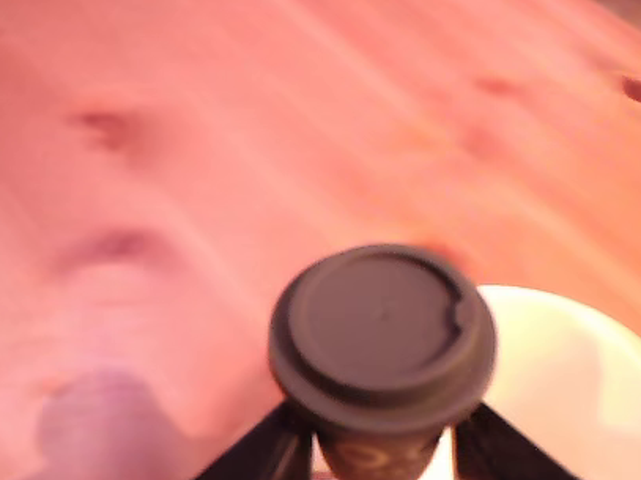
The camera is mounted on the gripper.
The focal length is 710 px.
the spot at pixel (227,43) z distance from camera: 37.7cm
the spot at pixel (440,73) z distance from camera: 38.3cm
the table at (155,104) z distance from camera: 34.0cm
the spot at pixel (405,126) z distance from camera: 35.2cm
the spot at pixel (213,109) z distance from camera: 34.2cm
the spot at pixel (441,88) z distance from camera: 37.5cm
